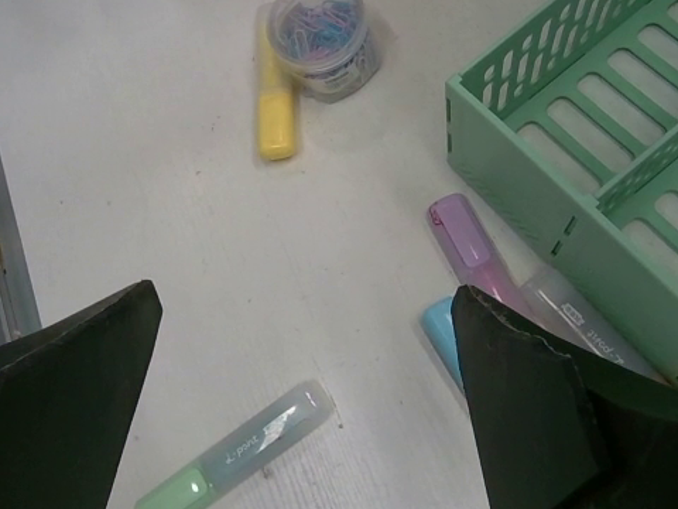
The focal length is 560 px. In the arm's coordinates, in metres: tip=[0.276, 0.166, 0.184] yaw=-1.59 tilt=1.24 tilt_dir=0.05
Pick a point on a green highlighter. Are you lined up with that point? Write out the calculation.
Green highlighter: pixel (236, 457)
Where the gripper would land if it went straight down: (373, 370)
Error right in the picture ≈ -0.073 m
Error up in the picture ≈ -0.045 m
Picture right, in the arm's axes = (cos(yaw), sin(yaw)) = (cos(-1.59), sin(-1.59)) = (-0.019, -1.000)
Picture up, in the arm's axes = (-sin(yaw), cos(yaw)) = (1.000, -0.019)
Move = error right * picture right + error up * picture up = -0.073 * (-0.019, -1.000) + (-0.045) * (1.000, -0.019) = (-0.044, 0.074) m
Target = tip + move = (0.276, 0.166) + (-0.044, 0.074) = (0.232, 0.240) m
Length of the move = sqrt((-0.044)^2 + 0.074^2) = 0.086 m
Lined up (within 0.02 m)? 0.086 >= 0.02, so no
